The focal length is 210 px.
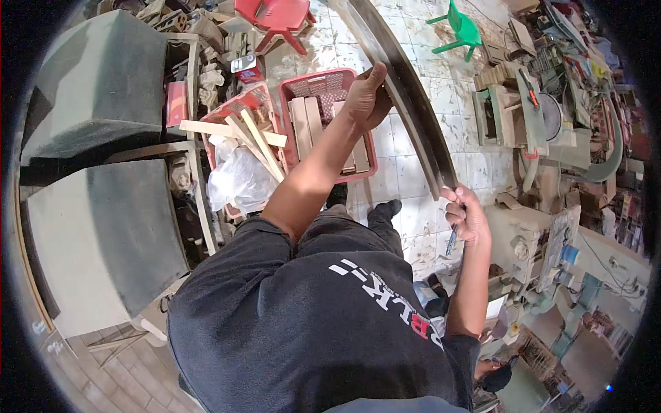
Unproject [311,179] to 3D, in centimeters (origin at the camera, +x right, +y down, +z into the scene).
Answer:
(-3.8, -5.4, 36.3)

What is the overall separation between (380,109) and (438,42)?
1.693 metres

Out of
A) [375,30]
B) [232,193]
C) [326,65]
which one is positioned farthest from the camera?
[326,65]

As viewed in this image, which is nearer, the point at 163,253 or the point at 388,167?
the point at 163,253

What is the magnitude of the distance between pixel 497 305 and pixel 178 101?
2215mm

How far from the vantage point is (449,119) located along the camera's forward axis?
132.7 cm

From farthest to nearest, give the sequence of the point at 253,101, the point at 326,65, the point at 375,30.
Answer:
1. the point at 326,65
2. the point at 253,101
3. the point at 375,30

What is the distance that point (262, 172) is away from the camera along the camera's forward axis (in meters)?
0.751

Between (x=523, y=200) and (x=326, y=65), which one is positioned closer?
(x=326, y=65)

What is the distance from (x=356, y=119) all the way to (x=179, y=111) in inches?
31.74

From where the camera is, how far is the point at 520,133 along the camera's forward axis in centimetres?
100.7

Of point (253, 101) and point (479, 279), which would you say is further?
point (253, 101)

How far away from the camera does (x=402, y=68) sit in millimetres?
287

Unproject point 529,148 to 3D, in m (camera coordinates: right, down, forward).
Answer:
(1.116, -0.351, 0.778)

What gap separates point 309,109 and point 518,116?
1453mm

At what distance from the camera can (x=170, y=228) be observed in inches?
23.59

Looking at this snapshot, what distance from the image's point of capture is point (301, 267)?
0.226 meters

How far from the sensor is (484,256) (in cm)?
35.9

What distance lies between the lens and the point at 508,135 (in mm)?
1048

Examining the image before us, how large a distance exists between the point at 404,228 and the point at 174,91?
64.36 inches

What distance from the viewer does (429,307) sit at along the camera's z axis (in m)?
1.292

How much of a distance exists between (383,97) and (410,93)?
5.0 centimetres

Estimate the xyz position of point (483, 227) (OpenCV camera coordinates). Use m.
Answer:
(0.313, 0.036, 0.363)
